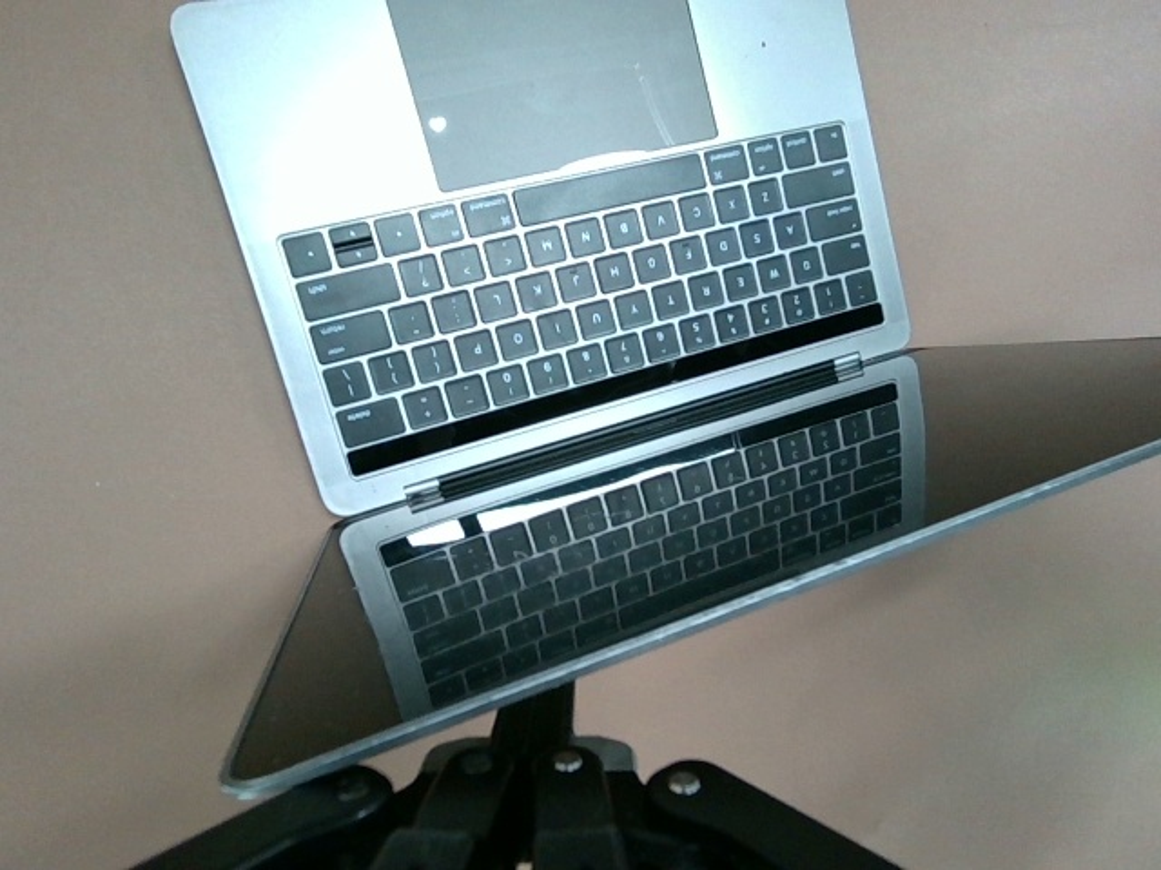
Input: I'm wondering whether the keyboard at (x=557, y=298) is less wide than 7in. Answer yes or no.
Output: yes
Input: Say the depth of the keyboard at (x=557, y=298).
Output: 319mm
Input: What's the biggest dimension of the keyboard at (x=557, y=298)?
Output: 269mm
